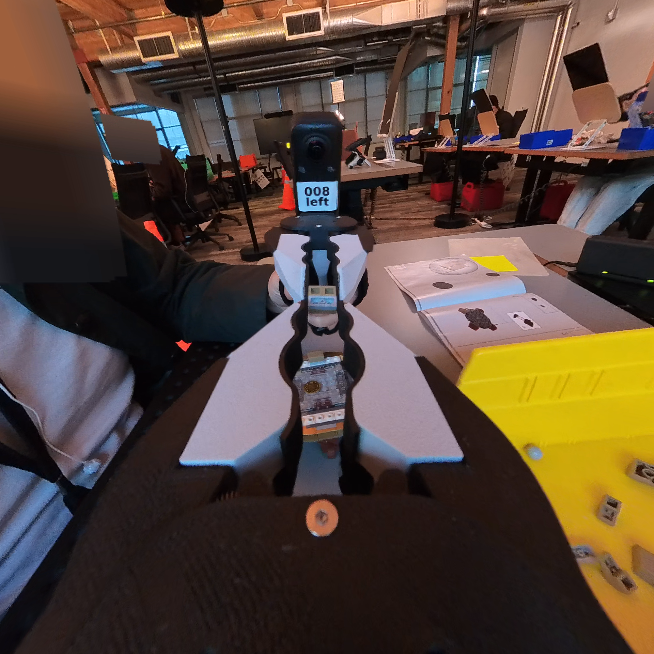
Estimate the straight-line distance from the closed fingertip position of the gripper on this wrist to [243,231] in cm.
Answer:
430.6

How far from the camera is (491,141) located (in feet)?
9.98

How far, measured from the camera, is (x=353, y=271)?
0.583 feet

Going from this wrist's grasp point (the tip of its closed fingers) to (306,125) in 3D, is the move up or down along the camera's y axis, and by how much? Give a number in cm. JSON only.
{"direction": "up", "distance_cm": 14.8}

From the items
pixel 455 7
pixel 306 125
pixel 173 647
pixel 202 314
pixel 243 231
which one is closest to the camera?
pixel 173 647

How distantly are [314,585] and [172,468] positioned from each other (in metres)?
0.04

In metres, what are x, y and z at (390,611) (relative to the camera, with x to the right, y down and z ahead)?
(0.009, 0.041, 0.040)

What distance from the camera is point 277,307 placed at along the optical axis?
0.33 meters

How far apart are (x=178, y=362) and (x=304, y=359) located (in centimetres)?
18.2

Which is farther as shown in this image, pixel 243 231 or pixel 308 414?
pixel 243 231

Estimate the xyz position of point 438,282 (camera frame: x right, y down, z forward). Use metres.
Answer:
(0.196, -0.077, 0.482)

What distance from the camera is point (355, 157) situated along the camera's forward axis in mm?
1793

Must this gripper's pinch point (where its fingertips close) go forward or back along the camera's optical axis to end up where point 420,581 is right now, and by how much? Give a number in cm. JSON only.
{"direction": "back", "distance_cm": 11.0}

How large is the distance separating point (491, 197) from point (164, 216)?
12.637 feet

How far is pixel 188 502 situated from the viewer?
0.06 metres

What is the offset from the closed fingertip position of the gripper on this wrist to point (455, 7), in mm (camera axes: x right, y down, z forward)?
(2236, -5549, 4626)

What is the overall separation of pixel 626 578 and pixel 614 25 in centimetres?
749.7

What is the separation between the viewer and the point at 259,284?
33.8cm

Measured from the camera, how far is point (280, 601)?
0.04m

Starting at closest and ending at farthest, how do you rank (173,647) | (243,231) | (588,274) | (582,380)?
(173,647) < (582,380) < (588,274) < (243,231)

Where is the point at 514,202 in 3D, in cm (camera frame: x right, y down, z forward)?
(250.1, -165.8, 365.3)

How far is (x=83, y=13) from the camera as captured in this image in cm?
391.1

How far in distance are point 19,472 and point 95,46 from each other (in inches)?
285.85

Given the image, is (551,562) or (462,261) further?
(462,261)

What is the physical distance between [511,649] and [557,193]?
3.81m

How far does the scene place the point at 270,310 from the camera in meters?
0.34

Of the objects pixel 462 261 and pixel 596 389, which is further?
pixel 462 261
